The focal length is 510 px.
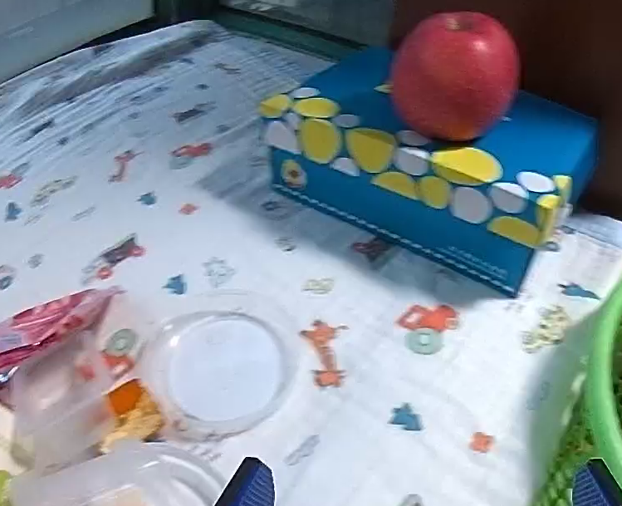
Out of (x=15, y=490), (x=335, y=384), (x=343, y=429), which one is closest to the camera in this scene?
(x=15, y=490)

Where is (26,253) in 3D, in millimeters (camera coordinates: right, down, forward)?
(-240, -9, 382)

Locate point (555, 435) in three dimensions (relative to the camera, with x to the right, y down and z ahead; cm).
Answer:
(13.5, 10.1, 24.9)

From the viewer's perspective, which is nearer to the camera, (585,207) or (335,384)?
(335,384)

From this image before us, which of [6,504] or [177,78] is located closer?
[6,504]

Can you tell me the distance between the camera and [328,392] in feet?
0.936

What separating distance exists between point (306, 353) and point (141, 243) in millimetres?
166

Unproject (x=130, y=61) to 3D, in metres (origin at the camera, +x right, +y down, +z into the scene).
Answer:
(-0.252, -0.260, 0.632)

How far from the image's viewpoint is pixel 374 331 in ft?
1.042

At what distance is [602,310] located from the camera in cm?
26.0

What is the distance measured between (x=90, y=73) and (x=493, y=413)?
62.6 centimetres

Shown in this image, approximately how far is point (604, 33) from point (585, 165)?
114 millimetres

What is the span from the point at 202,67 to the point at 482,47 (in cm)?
44.6

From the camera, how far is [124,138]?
506 mm

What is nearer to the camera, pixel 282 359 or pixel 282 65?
pixel 282 359

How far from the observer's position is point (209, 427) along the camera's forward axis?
272 millimetres

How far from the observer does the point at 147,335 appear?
320mm

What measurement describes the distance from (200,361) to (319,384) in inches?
2.95

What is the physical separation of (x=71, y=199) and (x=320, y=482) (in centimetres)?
33.6

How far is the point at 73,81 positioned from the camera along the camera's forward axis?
0.600m

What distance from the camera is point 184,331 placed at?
322 millimetres

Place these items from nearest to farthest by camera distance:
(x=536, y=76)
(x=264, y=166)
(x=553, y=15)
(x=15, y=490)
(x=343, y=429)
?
1. (x=15, y=490)
2. (x=343, y=429)
3. (x=553, y=15)
4. (x=536, y=76)
5. (x=264, y=166)

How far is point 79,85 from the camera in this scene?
0.601 meters
